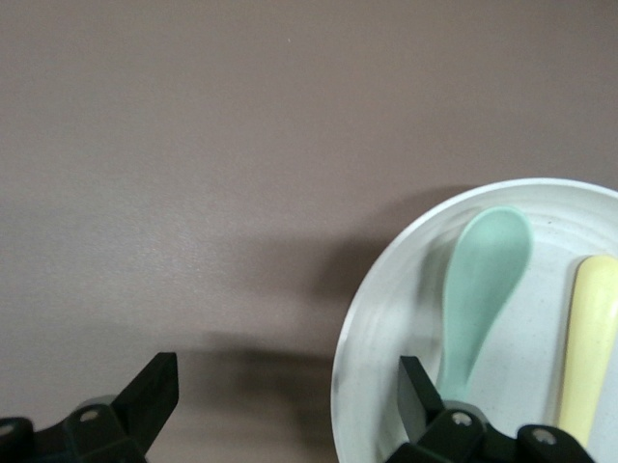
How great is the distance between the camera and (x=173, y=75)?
0.200 metres

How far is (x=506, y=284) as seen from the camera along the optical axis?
0.613 ft

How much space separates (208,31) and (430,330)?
199mm

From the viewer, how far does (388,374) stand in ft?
0.620

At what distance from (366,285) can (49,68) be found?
0.662 ft

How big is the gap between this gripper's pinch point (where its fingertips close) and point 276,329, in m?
0.031

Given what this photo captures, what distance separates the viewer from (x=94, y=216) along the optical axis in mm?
192

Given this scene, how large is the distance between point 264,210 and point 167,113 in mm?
74

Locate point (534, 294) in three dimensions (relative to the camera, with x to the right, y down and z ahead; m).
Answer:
(0.115, 0.031, 0.192)

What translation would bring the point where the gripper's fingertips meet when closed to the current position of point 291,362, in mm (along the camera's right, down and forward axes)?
(0, 2, 26)

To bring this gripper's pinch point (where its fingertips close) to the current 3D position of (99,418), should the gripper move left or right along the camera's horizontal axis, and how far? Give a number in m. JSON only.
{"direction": "left", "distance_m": 0.050}

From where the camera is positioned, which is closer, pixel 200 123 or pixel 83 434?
pixel 83 434

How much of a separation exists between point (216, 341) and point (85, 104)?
0.470 feet

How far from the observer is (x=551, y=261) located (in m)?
0.193

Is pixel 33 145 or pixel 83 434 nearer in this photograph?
pixel 83 434

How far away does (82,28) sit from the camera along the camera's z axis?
20.1 cm

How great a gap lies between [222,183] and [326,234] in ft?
0.199

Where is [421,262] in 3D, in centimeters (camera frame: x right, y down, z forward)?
(5.6, 1.4, 19.3)

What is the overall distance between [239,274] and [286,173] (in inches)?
2.28

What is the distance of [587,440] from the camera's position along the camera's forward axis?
0.185 metres

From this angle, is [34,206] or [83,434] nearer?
[83,434]

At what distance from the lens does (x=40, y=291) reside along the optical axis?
188mm

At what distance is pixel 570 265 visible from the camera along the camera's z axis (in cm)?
19.4

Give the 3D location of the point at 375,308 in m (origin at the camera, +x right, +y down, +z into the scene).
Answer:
(0.031, 0.036, 0.187)

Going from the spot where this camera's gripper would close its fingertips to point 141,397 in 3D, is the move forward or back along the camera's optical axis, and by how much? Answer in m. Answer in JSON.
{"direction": "back", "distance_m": 0.044}
